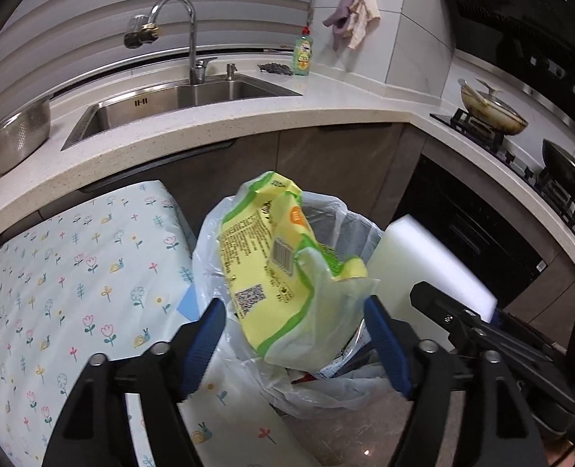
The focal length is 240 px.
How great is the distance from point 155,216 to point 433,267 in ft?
1.009

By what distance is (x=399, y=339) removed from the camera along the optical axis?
77 mm

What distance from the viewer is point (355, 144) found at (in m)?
0.628

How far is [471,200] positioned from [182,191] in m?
0.809

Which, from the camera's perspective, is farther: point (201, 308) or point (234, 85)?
point (234, 85)

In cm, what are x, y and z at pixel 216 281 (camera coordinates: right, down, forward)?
(-6.2, 4.1, 19.8)

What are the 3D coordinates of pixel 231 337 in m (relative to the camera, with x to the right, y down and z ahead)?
(-0.045, 0.083, 0.175)

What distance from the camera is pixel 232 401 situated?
0.148 meters

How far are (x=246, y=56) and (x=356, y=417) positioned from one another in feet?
4.920

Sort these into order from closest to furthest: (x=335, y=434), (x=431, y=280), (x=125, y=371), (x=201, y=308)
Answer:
(x=125, y=371) → (x=431, y=280) → (x=201, y=308) → (x=335, y=434)

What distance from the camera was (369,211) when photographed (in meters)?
0.980

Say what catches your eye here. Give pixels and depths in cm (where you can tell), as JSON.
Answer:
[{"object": "white-lined trash bin", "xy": [211, 247], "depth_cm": 21.4}, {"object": "crumpled yellow-green plastic wrapper", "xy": [277, 263]}]

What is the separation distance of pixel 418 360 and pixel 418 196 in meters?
0.853

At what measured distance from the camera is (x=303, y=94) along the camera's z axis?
1.793ft

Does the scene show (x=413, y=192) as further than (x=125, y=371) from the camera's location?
Yes

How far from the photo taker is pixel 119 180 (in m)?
0.317

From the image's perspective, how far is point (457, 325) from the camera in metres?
0.097

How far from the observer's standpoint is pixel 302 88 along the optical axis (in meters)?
0.616
